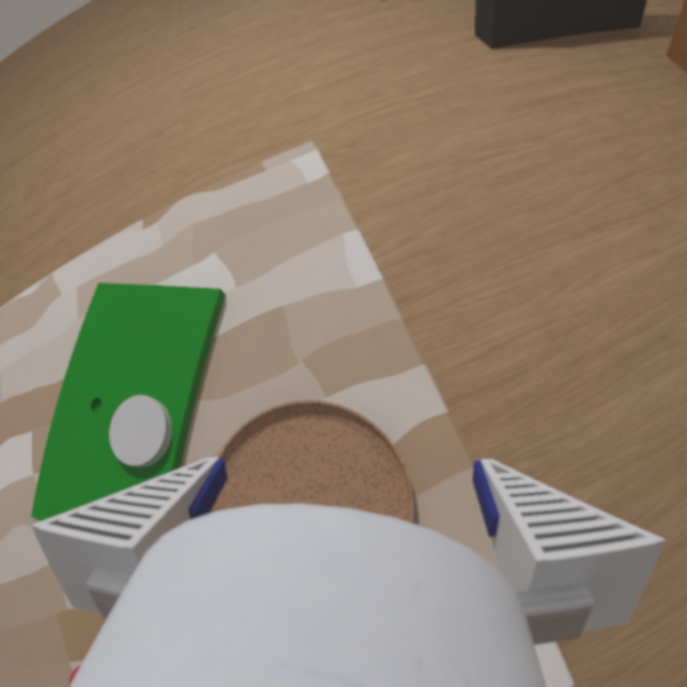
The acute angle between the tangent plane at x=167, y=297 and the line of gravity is 90 deg.
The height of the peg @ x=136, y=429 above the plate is 0.009 m.
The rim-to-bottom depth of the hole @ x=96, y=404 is 0.005 m.
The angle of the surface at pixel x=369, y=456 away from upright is 90 deg.
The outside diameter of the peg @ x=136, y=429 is 0.051 m.
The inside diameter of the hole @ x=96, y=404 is 0.012 m.
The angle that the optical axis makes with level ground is 65 deg.
